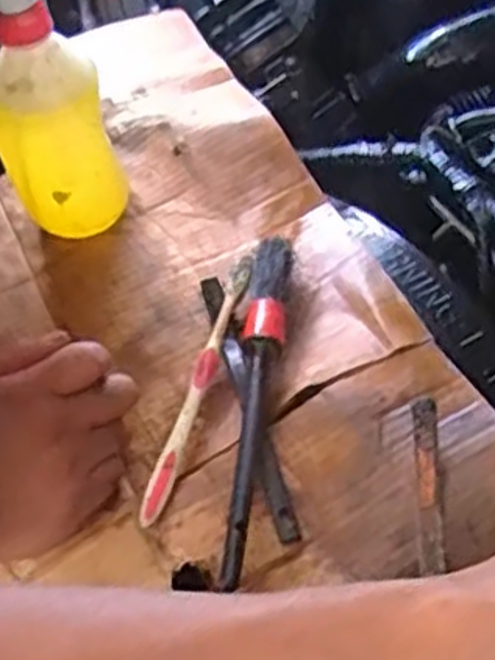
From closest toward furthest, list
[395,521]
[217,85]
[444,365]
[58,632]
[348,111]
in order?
[58,632] → [395,521] → [444,365] → [217,85] → [348,111]

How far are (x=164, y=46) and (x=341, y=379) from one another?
347 mm

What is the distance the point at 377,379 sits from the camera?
52.3 centimetres

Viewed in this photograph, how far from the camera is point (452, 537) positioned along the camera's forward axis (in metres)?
0.467

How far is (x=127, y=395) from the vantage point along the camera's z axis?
1.709ft

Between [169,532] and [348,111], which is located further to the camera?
[348,111]

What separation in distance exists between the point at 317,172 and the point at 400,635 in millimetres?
418

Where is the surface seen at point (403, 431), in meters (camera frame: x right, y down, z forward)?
(0.085, 0.055, 0.500)

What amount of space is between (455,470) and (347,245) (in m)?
0.182

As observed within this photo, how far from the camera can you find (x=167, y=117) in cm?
66.2

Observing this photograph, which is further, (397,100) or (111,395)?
(397,100)

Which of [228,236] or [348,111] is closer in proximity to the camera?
[228,236]

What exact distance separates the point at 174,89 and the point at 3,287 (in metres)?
0.205

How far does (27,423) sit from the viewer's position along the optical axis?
1.636 ft

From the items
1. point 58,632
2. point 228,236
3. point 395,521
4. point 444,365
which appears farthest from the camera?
point 228,236

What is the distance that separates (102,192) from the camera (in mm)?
588

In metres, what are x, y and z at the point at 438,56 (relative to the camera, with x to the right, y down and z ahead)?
(0.175, -0.251, 0.823)

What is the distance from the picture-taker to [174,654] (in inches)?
13.10

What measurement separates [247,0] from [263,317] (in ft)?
1.138

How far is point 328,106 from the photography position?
77.8 centimetres

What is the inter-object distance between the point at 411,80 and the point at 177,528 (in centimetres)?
51.1

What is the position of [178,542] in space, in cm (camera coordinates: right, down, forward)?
(-3.6, 11.2, 49.4)

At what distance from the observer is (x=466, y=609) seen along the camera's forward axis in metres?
0.363
